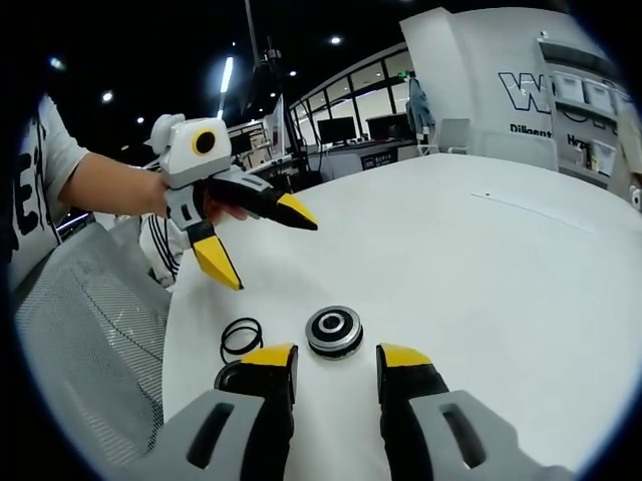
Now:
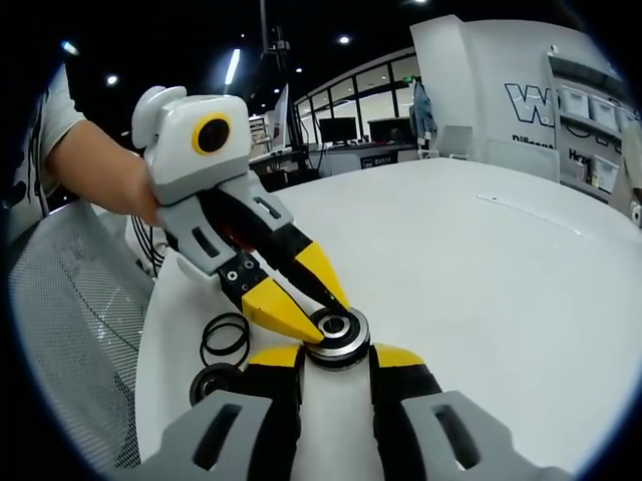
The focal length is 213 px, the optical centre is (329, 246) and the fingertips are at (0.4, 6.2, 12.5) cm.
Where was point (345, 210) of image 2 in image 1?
[344, 216]
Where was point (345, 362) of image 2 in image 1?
[342, 352]
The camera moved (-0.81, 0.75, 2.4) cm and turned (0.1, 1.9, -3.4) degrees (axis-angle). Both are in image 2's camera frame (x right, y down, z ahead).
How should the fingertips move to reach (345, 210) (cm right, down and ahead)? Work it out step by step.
Match in image 1: (344, 216)
Lens distortion: small
With the camera's turn undone = (344, 216) rotated by (-0.1, -1.9, 3.4) degrees = (339, 217)
Parallax in y = 217 - 210 = 7 px, too small to triangulate
Depth: about 35.9 cm
Right of the camera = (x - centre x) * depth / focal length = (345 - 329) * 35.9 / 213 = 2.7 cm
Down from the camera = (y - centre y) * depth / focal length = (210 - 246) * 35.9 / 213 = -6.1 cm
From the fingertips = (right, down, depth) - fingertips = (2.7, -6.1, 35.9) - (0.4, 6.2, 12.5) = (2.3, -12.3, 23.4) cm
Is that point where the fingertips would close? no
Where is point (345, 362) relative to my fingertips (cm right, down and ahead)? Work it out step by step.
Match in image 1: (342, 352)
Lens distortion: noticeable, but triangulation still works here
With the camera's turn undone = (342, 352) rotated by (-0.1, -1.9, 3.4) degrees = (329, 353)
Parallax in x = 329 - 345 = -16 px
Pixels from centre = 329 - 329 = 0 px
Depth = (focal length * move right - pixels from centre * move ahead) / parallax = (213 * (-0.81) - 0 * 2.4) / (-16) = (-172.53 - 0) / (-16) = -172.53 / (-16) = 10.8 cm
Right of the camera: about 0.9 cm
Down from the camera: about 6.6 cm
From the fingertips = (right, down, depth) - fingertips = (0.9, 6.6, 10.8) - (0.4, 6.2, 12.5) = (0.5, 0.4, -1.7) cm
Is that point where the fingertips would close? yes
